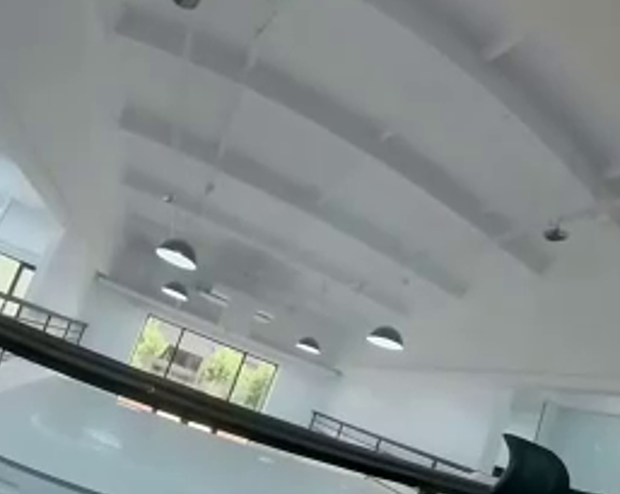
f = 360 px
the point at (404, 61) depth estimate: 2.871 m
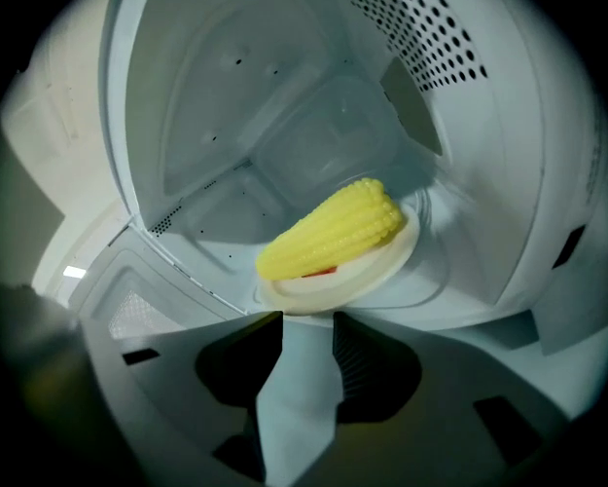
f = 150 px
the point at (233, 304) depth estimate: 0.210 m
